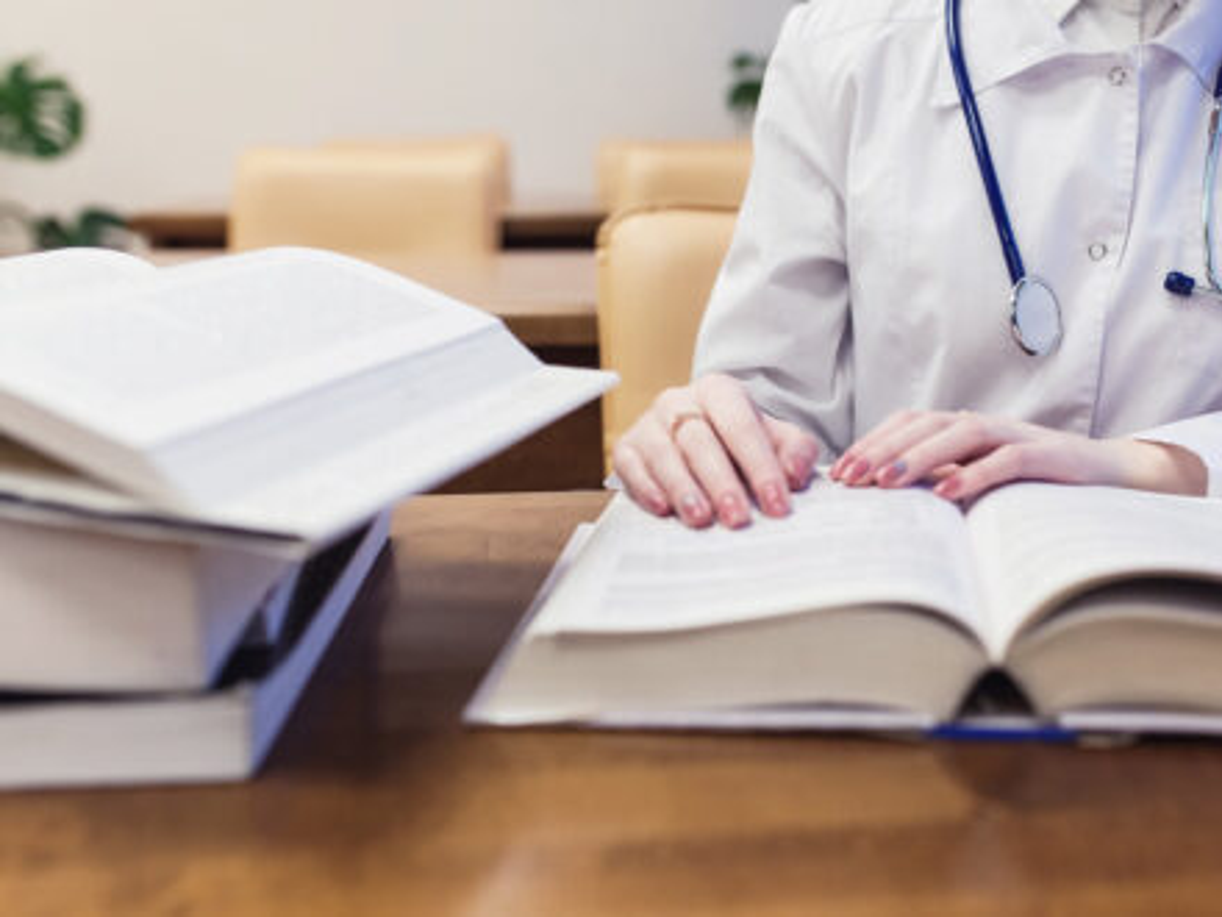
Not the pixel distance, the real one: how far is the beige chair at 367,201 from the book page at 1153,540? approx 198.7 centimetres
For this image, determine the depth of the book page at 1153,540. I'd estimate 91.5 centimetres.
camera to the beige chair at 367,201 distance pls Its depth is about 272.0 centimetres.
